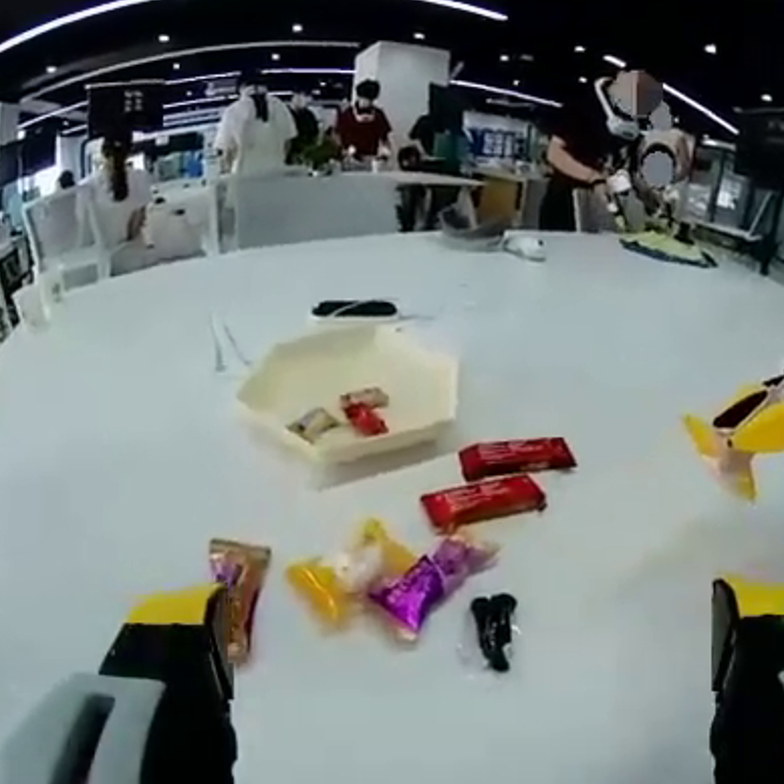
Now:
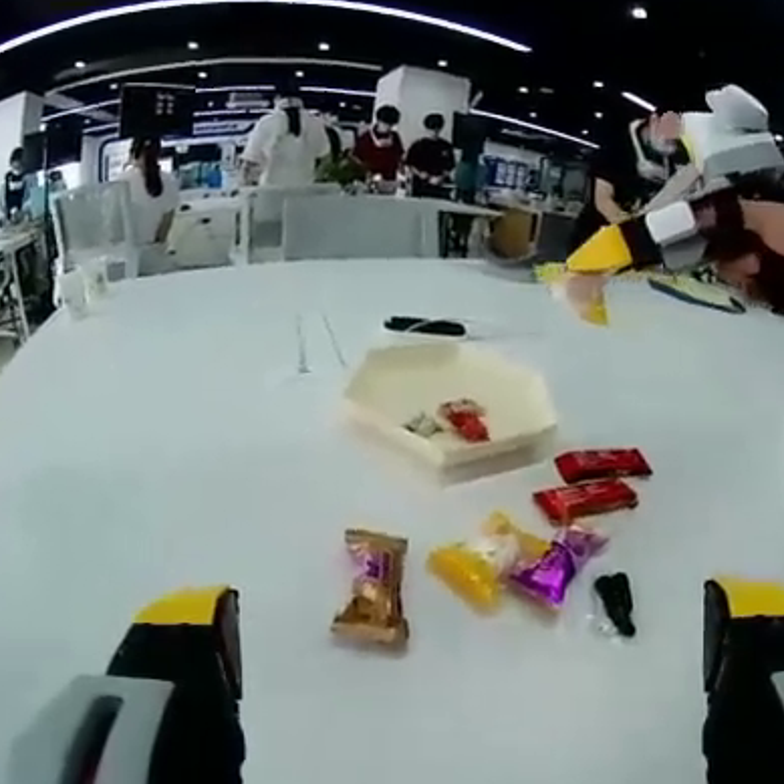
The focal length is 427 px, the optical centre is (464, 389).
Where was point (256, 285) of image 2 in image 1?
[206, 278]
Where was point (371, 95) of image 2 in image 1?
[350, 72]
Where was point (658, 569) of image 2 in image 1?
[556, 589]
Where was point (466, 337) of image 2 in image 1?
[396, 317]
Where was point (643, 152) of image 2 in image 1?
[612, 108]
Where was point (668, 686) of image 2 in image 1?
[539, 734]
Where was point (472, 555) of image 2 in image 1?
[326, 570]
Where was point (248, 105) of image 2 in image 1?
[227, 92]
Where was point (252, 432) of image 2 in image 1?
[161, 436]
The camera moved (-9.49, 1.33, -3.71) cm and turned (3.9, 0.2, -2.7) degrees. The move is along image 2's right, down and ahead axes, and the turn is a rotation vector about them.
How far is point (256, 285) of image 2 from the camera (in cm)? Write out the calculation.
Same point in image 1: (206, 278)
Lens distortion: too large to triangulate
Estimated depth ≈ 76.1 cm
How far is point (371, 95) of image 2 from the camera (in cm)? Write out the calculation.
Same point in image 1: (350, 72)
Lens distortion: too large to triangulate
Estimated depth ≈ 524.1 cm
